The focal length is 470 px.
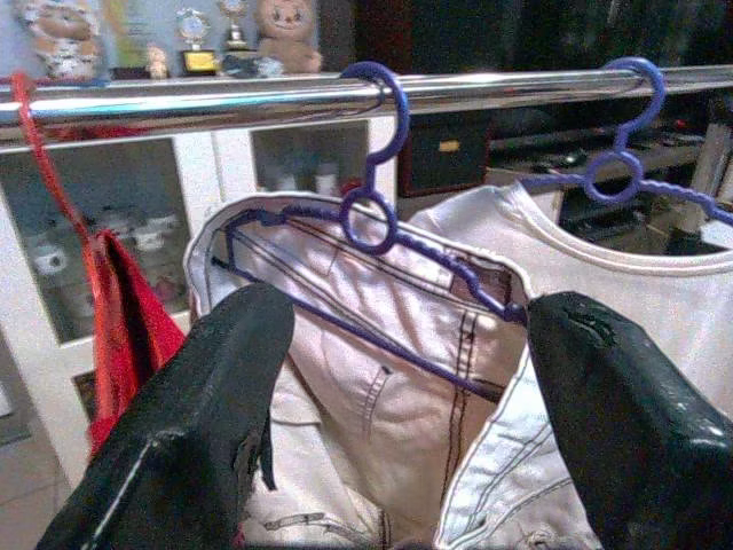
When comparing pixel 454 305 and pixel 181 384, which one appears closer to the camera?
pixel 181 384

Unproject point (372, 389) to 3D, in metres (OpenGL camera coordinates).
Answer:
(0.003, -0.072, -0.302)

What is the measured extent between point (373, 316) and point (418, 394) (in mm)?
56

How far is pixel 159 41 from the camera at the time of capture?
2.989 ft

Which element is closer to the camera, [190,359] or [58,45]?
[190,359]

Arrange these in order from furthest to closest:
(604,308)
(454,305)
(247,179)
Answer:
1. (247,179)
2. (454,305)
3. (604,308)

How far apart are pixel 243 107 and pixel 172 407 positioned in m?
0.147

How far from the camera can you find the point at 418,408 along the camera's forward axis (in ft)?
0.960

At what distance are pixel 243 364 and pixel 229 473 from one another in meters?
0.016

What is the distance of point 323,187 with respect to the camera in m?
0.907

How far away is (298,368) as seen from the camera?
33.2 cm

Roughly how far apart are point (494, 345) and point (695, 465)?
207 millimetres

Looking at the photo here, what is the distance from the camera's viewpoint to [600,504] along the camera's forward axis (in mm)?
71

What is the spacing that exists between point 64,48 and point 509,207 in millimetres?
889

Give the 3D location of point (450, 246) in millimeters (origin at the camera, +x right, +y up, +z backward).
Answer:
(47, 17, -265)

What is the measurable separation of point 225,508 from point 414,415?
0.238 m

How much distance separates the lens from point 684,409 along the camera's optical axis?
0.203ft

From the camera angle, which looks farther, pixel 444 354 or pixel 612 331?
pixel 444 354

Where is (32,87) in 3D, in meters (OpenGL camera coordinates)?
(-0.106, 0.060, -0.147)

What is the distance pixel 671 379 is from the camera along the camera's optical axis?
0.218 ft

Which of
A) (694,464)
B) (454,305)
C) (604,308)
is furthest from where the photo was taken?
(454,305)

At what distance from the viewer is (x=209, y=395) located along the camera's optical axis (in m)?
0.064

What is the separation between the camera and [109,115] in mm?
157
